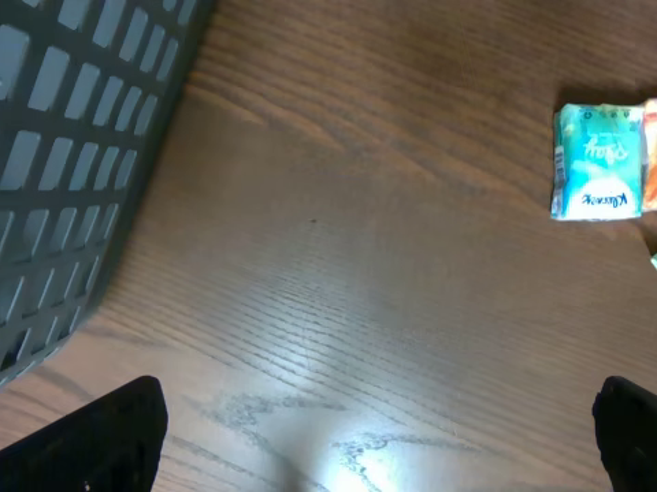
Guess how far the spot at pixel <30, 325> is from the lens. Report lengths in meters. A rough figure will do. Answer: 0.26
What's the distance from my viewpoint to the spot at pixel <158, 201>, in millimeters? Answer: 345
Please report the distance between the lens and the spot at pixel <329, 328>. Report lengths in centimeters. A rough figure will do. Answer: 33
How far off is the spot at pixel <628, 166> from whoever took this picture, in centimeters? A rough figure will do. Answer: 26
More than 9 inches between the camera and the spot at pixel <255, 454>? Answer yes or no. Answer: yes
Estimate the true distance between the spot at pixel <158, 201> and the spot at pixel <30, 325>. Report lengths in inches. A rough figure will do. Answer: 5
